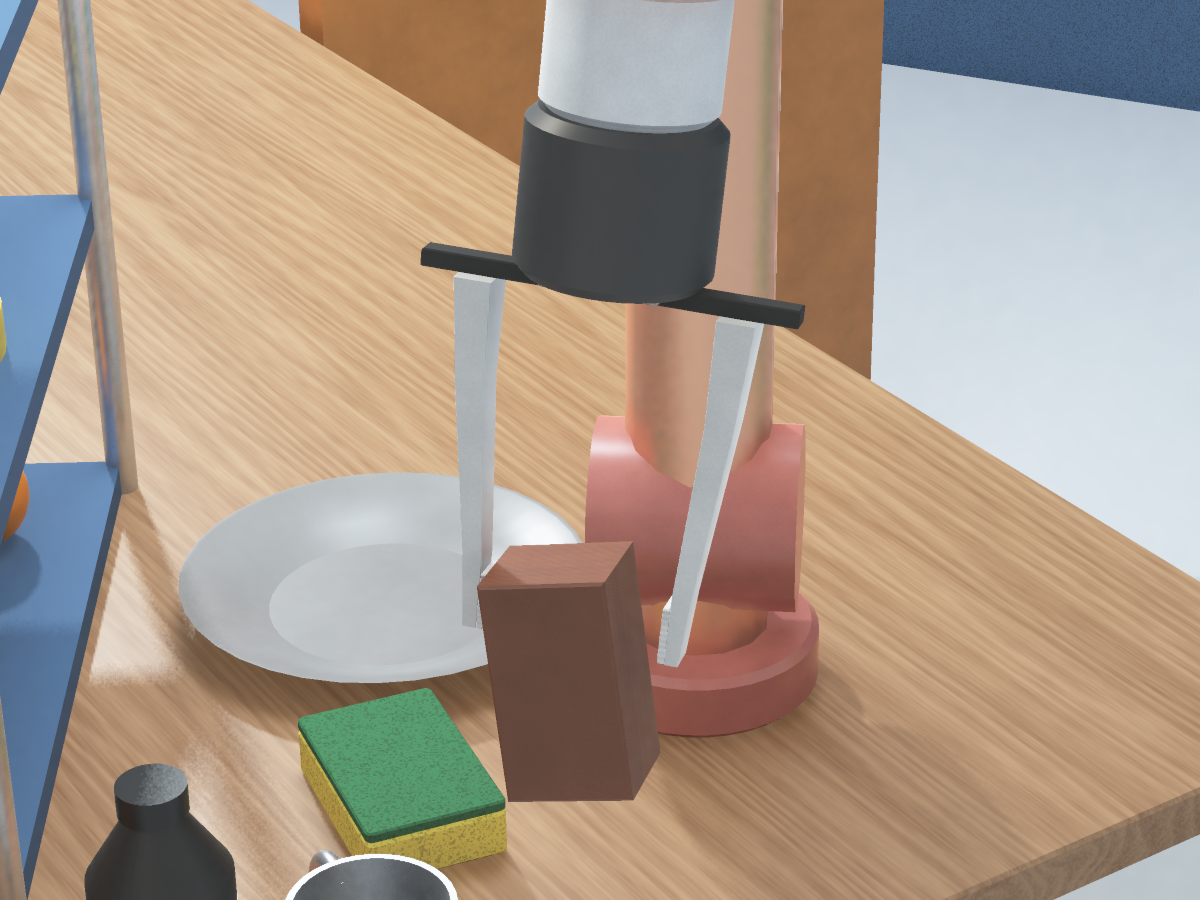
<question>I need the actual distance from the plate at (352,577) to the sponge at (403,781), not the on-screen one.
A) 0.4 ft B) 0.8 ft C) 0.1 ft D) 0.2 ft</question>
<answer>B) 0.8 ft</answer>
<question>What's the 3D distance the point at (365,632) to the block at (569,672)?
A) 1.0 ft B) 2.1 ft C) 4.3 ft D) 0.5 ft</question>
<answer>B) 2.1 ft</answer>
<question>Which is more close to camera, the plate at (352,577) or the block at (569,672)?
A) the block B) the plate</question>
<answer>A) the block</answer>
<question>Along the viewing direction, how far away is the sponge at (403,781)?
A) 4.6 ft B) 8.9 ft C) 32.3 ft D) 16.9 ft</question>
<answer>A) 4.6 ft</answer>
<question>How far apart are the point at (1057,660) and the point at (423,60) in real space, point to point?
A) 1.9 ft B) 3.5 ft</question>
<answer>B) 3.5 ft</answer>
